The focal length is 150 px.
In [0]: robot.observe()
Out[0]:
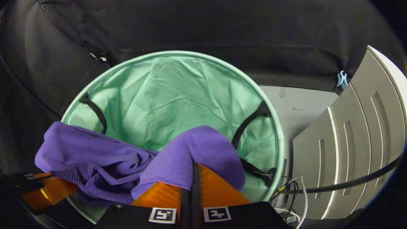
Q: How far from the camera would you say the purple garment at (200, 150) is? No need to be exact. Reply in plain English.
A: About 0.14 meters.
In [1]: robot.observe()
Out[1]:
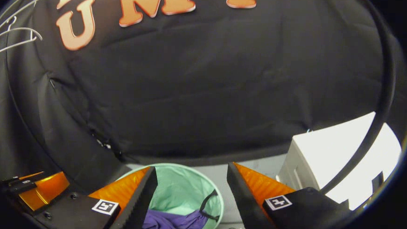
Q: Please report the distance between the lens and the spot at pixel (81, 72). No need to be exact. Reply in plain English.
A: About 0.63 meters.
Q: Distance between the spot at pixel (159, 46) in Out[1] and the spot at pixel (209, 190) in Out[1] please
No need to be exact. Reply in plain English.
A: roughly 0.73 meters
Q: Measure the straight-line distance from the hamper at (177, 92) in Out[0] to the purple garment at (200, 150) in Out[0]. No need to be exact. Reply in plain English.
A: I'd say 0.25 meters.
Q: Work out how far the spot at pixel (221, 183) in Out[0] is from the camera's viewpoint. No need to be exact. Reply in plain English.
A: It's roughly 0.10 meters from the lens.
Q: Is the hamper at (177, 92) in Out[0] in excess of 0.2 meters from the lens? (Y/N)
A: Y
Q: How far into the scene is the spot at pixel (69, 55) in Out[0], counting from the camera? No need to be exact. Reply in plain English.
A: Depth: 0.49 meters.
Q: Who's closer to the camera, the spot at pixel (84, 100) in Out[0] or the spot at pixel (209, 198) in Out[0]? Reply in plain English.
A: The spot at pixel (209, 198) in Out[0], I think.
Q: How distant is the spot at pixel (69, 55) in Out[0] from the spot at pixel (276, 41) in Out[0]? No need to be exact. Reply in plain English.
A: ~1.09 meters
